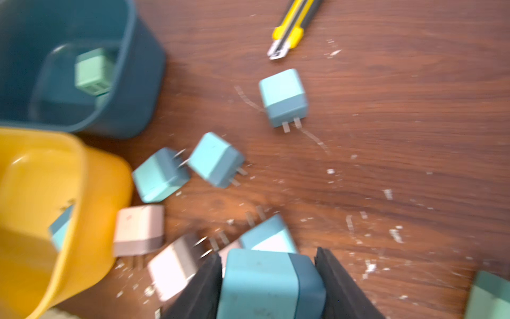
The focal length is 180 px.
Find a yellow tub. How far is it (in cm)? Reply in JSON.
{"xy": [54, 171], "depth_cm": 26.0}
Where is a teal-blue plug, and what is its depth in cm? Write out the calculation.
Pixel: (282, 91)
Edge pixels: (265, 109), (305, 94)
Span in the image = sqrt((305 - 265)^2 + (109 - 94)^2) = 43 px
Real span: about 4.5 cm
Depth = focal length * real span / span in the image = 180 * 4.5 / 43 = 18.8 cm
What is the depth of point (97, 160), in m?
0.182
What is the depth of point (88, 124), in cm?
18.3
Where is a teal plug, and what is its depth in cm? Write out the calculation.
Pixel: (215, 160)
Edge pixels: (196, 146), (235, 175)
Span in the image = sqrt((235 - 196)^2 + (175 - 146)^2) = 49 px
Real span: about 5.2 cm
Depth = focal length * real span / span in the image = 180 * 5.2 / 49 = 19.1 cm
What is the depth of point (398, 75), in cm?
21.2
